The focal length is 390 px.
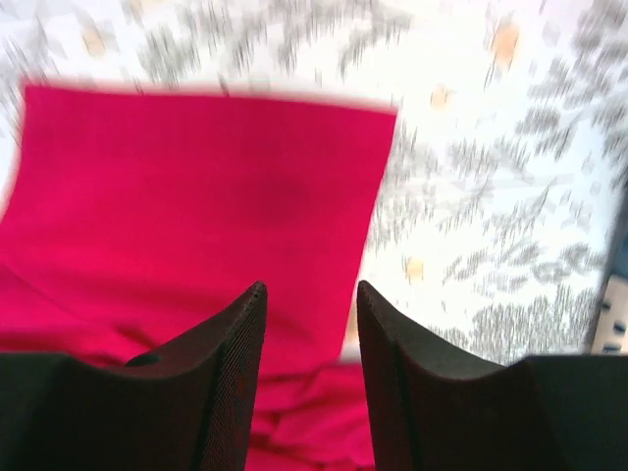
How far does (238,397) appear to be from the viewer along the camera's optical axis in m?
0.097

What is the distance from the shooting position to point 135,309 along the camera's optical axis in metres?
0.227

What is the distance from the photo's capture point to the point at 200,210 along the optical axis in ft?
0.707

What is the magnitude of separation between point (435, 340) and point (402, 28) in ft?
0.545

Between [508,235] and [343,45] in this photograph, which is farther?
[508,235]

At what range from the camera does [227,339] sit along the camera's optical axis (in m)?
0.089

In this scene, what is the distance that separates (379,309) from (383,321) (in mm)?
10

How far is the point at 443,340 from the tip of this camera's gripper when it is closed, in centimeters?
6.7

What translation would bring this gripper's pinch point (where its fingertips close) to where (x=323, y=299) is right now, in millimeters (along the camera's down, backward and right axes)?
(17, -87, 7)

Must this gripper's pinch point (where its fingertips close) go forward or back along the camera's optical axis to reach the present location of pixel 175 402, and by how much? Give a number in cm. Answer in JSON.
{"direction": "back", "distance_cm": 9.5}

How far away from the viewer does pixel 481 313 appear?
24.7 centimetres

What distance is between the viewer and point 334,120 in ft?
0.673

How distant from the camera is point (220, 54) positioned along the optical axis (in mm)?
192

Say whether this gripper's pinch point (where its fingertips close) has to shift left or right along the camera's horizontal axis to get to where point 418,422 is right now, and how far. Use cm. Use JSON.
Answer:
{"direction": "right", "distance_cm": 1.8}

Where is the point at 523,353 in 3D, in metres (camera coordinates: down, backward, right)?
(0.077, -0.259, 0.142)

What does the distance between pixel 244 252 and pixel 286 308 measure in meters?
0.043

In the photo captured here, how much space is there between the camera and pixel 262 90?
199mm

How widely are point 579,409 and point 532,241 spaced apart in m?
0.231

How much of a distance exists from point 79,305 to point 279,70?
0.172 metres

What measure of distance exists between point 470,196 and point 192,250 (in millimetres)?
163

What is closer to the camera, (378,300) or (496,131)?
(378,300)

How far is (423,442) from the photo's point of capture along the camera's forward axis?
63 mm

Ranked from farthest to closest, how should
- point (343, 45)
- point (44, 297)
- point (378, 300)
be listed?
point (44, 297), point (343, 45), point (378, 300)

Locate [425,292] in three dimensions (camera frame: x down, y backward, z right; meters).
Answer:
(0.033, -0.241, 0.069)

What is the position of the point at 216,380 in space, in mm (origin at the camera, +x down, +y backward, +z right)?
(28, -76, -19)

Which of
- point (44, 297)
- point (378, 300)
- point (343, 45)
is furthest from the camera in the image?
point (44, 297)

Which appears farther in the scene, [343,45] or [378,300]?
[343,45]
